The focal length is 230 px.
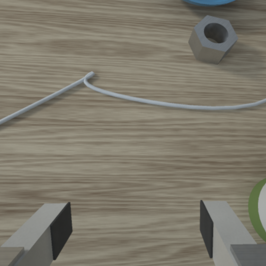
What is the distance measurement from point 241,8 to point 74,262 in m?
0.30

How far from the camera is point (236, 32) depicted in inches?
9.38

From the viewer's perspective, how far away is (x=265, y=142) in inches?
7.85

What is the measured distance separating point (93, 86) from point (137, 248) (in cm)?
13.9

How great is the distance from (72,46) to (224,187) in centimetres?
19.1

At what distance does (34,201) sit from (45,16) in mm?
177

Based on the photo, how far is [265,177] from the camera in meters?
0.19

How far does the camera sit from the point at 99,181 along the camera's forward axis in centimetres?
18.4

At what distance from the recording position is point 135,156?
19.1 centimetres

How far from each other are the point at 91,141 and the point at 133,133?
3.6 cm

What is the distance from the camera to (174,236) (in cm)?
17.2

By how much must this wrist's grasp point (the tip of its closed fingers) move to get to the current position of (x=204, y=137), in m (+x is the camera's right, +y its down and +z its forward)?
(0.062, -0.041, 0.076)

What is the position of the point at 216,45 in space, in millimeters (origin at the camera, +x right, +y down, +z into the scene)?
(78, -82, 206)

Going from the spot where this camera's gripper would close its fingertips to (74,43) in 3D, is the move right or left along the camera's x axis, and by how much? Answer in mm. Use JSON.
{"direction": "left", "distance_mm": 58}

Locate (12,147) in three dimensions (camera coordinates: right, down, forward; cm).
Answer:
(-9.6, 1.2, 19.0)

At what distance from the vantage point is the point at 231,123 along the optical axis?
0.20 meters

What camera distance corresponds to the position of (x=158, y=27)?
9.27 inches

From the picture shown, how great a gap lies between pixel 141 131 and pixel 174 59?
0.09 metres

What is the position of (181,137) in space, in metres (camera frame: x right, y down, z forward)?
(0.043, 0.004, 0.198)

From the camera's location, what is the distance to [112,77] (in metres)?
0.21

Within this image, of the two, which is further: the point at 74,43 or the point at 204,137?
the point at 74,43
